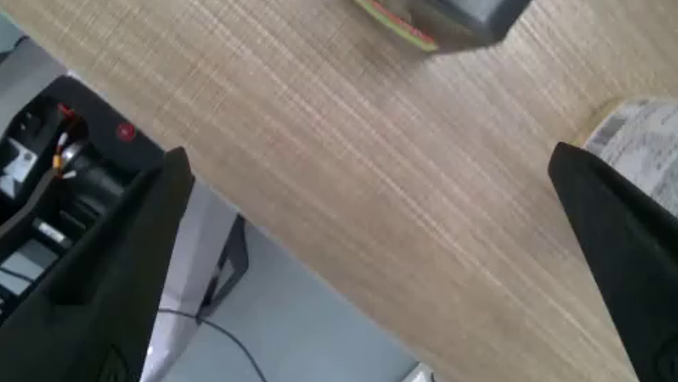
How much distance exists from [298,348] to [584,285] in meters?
1.01

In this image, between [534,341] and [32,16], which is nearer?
[32,16]

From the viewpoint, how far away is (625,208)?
9.2 cm

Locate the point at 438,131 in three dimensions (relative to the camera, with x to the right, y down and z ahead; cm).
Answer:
(4.9, -3.0, 22.9)

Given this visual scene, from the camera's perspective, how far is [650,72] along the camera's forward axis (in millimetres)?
223

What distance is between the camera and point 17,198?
85.7 cm

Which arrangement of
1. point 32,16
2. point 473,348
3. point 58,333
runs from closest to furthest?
point 58,333 → point 32,16 → point 473,348

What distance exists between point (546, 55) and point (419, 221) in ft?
0.34

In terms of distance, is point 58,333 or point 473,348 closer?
point 58,333

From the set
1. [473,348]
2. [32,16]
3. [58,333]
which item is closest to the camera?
[58,333]

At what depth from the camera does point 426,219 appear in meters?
0.24

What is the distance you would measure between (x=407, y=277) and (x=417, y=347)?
4.5cm

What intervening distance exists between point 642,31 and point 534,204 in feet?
0.32

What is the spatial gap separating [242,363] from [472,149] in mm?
1105

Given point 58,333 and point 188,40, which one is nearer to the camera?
point 58,333

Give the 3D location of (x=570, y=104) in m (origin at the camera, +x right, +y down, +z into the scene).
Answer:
(0.114, -0.043, 0.226)

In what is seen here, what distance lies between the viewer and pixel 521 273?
253 millimetres

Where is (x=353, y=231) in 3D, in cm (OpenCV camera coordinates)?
(0.7, 2.1, 24.2)

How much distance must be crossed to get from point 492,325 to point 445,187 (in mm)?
88

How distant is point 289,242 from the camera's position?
0.24 metres

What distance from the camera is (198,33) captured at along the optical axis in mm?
214

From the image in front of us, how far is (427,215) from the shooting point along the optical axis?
242 millimetres

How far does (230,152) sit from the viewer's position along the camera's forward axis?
229mm
